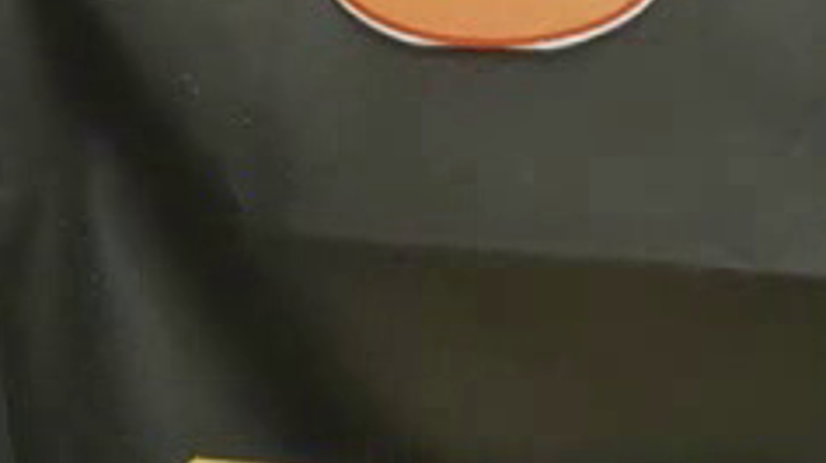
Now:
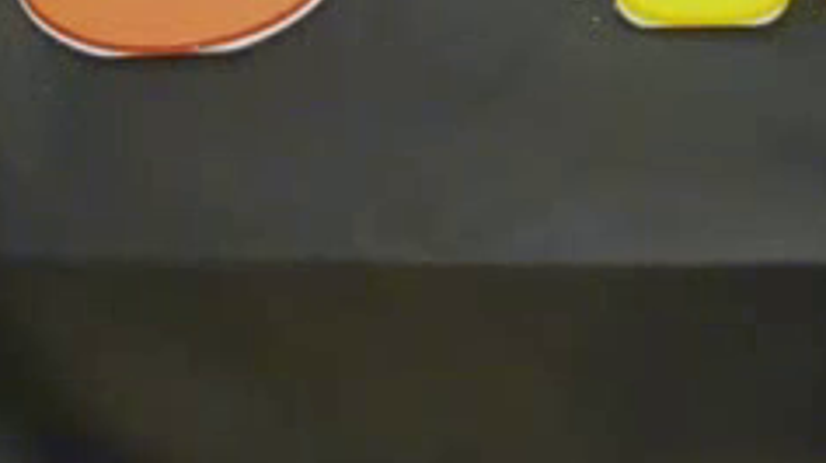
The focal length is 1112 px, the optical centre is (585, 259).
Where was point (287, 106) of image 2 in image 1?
[603, 107]
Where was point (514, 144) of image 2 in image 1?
out of view
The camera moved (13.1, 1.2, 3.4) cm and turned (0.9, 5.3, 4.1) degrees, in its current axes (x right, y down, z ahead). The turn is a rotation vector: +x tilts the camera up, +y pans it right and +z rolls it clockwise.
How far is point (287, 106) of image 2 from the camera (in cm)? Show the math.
In image 1: (603, 107)
Lens distortion: too large to triangulate
Depth: about 68.6 cm
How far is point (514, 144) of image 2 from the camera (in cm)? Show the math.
In image 1: out of view, so can't triangulate
Depth: about 67.8 cm
